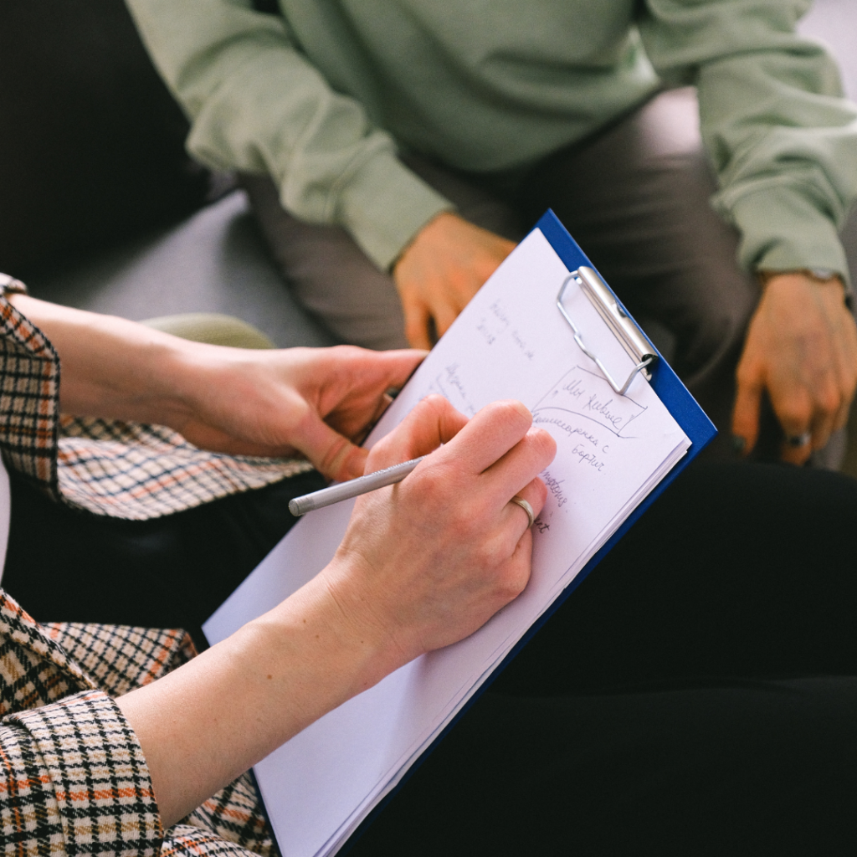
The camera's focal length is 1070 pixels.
depth of the silver pen
Answer: Approximately 24.1 in.
What's farther from the viewpoint: the spot at pixel 512,427 or the spot at pixel 767,503?
Answer: The spot at pixel 767,503.
Depth estimate for the metal clipboard clip, please.
Answer: Approximately 24.5 in.
